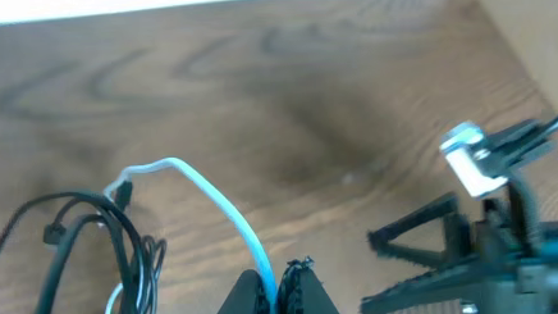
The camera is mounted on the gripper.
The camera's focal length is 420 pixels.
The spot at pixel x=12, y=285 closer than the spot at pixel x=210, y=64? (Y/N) Y
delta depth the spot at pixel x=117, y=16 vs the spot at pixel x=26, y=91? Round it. Approximately 3 inches
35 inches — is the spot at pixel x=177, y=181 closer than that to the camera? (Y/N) Y
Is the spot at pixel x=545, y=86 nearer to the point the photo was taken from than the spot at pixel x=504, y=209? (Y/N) N
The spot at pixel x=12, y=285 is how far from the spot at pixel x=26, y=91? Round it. Approximately 8 inches
